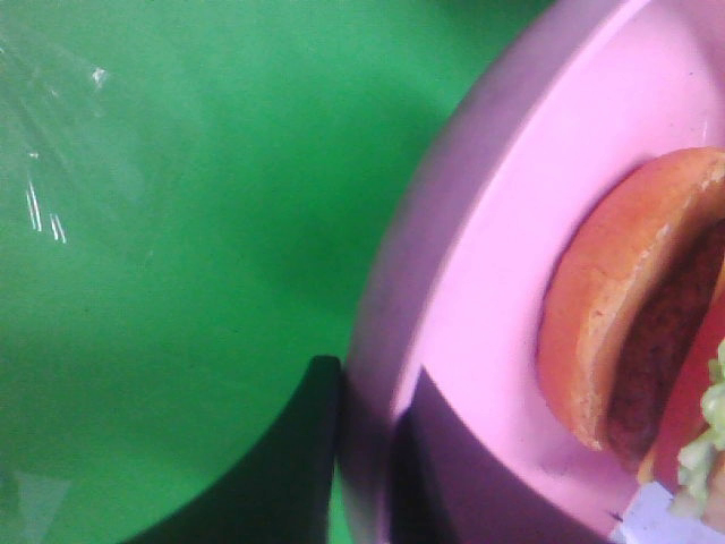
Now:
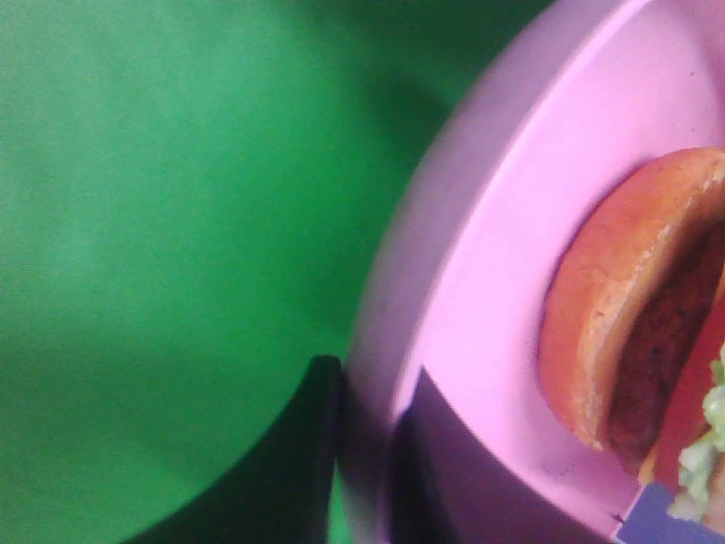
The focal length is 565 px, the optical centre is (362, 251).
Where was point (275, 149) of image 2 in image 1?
[377, 86]
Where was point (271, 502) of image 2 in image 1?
on the gripper
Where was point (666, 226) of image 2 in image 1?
moved
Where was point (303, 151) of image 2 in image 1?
[397, 87]
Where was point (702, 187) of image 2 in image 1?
moved
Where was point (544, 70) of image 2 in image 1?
moved
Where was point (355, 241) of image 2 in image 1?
hidden
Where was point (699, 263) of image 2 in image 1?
moved
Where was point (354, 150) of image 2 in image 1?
[437, 84]
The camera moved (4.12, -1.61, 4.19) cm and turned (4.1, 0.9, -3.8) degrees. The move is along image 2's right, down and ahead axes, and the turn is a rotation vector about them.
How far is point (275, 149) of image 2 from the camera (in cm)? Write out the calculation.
Same point in image 1: (377, 86)
Lens distortion: small
With the camera's turn undone = (377, 86) rotated by (-4.1, -0.9, 3.8) degrees = (377, 130)
Disparity in x = 377 - 275 = 102 px
Pixels from centre = 377 - 362 = 15 px
Depth = (focal length * move right - pixels from centre * move ahead) / disparity = (565 * 4.12 - 15 * 4.19) / 102 = (2327.8 - 62.85) / 102 = 2264.95 / 102 = 22.2 cm
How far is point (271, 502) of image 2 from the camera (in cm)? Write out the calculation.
Same point in image 1: it moves with the camera, so can't triangulate
Depth ~ 6.8 cm
